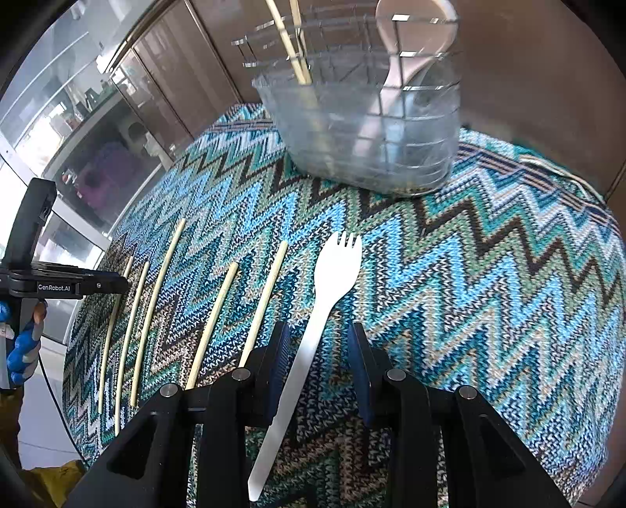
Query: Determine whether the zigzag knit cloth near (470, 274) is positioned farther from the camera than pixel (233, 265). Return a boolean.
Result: False
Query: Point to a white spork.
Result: (313, 324)
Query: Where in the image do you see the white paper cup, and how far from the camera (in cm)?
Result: White paper cup not visible.
